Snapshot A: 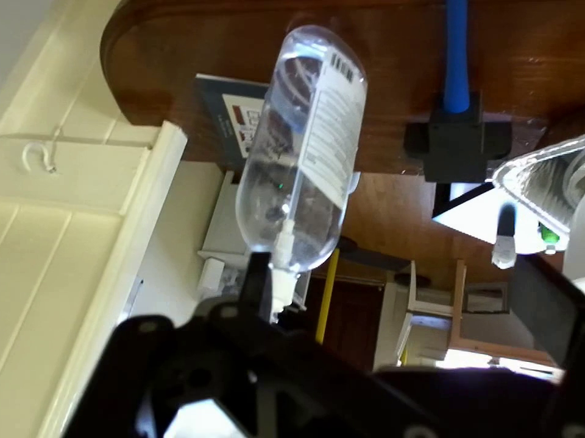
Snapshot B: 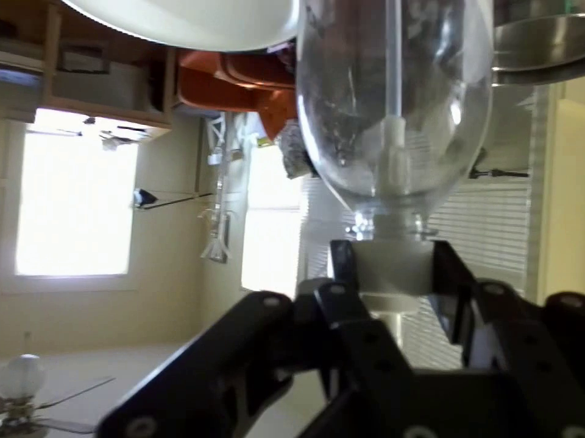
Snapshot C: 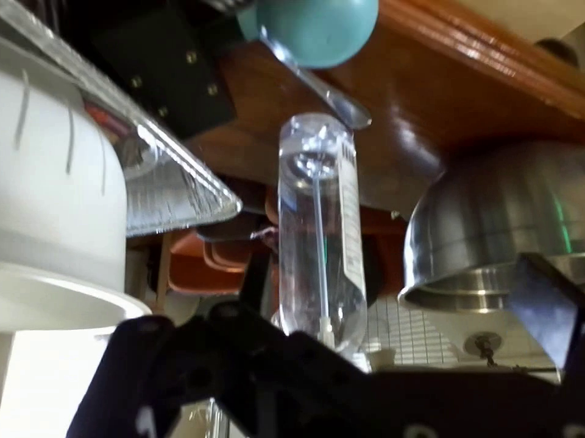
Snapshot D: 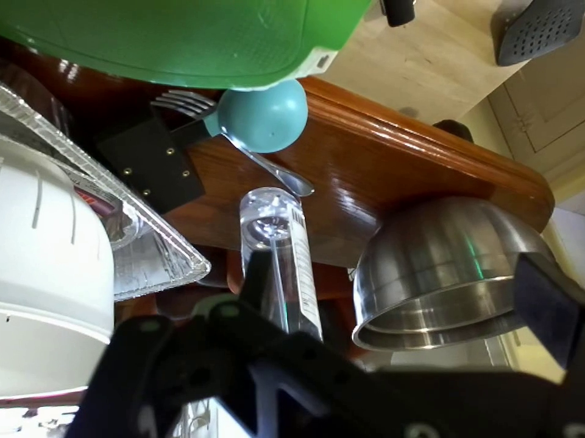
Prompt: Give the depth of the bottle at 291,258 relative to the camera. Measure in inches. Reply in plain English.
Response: Roughly 17.0 inches.

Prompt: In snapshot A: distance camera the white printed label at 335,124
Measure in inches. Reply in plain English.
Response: Estimated at 13.8 inches.

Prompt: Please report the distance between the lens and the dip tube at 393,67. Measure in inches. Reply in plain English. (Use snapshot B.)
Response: Somewhere near 5.6 inches.

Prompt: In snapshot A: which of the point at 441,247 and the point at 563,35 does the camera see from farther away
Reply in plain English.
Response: The point at 441,247, I'd say.

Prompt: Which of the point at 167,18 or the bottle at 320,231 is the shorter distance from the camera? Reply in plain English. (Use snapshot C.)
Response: I'd say the point at 167,18.

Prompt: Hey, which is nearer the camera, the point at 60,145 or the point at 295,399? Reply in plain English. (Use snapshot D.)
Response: It looks like the point at 295,399 is nearer.

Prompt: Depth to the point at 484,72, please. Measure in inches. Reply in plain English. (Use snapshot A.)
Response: Maybe 14.5 inches.

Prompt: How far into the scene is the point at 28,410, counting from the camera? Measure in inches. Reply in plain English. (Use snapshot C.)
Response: Roughly 141.7 inches.

